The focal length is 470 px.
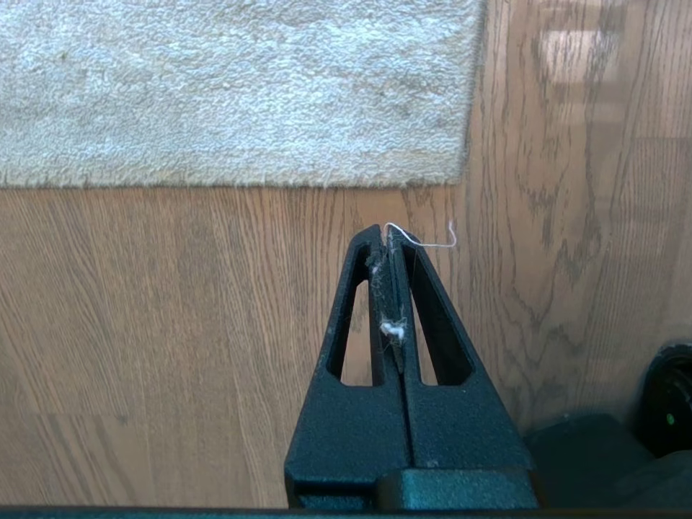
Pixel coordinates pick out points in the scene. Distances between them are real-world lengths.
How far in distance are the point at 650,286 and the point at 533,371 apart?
146mm

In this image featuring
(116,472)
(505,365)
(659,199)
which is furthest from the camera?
(116,472)

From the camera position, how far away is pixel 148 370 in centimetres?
53.1

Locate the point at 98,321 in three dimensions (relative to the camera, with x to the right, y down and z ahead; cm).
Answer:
(-27.1, 6.7, 50.8)

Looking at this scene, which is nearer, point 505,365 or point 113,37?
point 113,37

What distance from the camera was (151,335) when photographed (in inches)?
20.12

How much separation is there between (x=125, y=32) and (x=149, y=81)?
0.132 feet

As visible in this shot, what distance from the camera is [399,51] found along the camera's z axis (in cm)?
37.5

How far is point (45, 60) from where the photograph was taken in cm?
39.3

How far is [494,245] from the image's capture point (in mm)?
456

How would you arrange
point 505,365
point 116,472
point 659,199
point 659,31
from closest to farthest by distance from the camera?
point 659,31, point 659,199, point 505,365, point 116,472

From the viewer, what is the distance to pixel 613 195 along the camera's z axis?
0.432m

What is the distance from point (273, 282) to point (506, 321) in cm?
24.6

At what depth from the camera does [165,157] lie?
420 mm

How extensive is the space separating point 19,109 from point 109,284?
18.1 centimetres

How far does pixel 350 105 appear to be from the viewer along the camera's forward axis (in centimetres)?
39.2

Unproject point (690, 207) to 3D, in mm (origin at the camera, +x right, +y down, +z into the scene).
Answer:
(321, -48, 434)

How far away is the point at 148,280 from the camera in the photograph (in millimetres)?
484

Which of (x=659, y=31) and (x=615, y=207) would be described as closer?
(x=659, y=31)

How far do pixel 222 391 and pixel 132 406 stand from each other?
0.115 metres

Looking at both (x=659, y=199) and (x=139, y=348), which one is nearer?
(x=659, y=199)

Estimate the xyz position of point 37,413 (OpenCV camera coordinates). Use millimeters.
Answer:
(-378, 189, 564)

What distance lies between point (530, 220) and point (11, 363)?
0.594 meters
